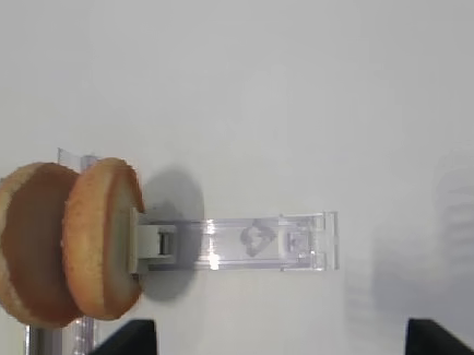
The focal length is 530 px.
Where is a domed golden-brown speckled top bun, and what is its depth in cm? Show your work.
Pixel: (20, 226)
Opposite edges: (25, 166), (29, 324)
Size in the image = √((29 − 25)² + (324 − 166)²) = 158 px
Physical size ≈ 8.3 cm
Distance = focal length × physical size ÷ size in the image = 530 × 8.3 ÷ 158 = 27.8 cm
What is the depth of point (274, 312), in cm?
35.0
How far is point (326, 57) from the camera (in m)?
0.355
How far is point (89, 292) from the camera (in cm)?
27.6
